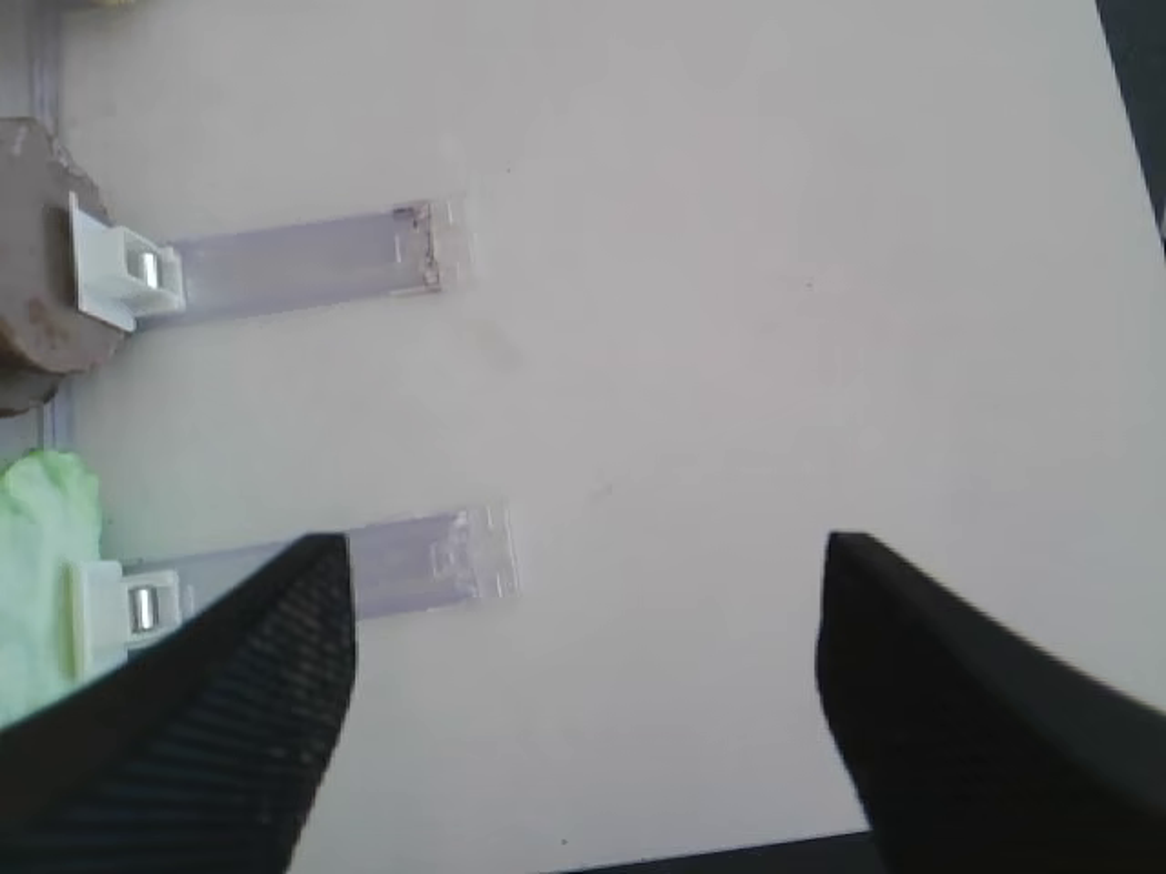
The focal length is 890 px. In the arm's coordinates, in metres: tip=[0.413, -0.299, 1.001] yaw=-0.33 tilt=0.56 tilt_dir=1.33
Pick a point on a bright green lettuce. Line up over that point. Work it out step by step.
Bright green lettuce: at (50, 510)
Spot straight below the gripper: (613, 575)
Offset right in the image ~ -0.175 m
Offset up in the image ~ 0.020 m
Image right, in the arm's axes = (cos(yaw), sin(yaw)) = (cos(-0.33), sin(-0.33)) = (0.946, -0.324)
Image up, in the arm's axes = (-sin(yaw), cos(yaw)) = (0.324, 0.946)
Move = offset right * image right + offset up * image up = -0.175 * (0.946, -0.324) + 0.020 * (0.324, 0.946) = (-0.159, 0.076) m
Goal = tip + move = (0.413, -0.299) + (-0.159, 0.076) = (0.254, -0.223) m
Length of the move = sqrt((-0.159)**2 + 0.076**2) = 0.176 m
Lined up to begin with (within 0.02 m)? 0.176 >= 0.02, so no
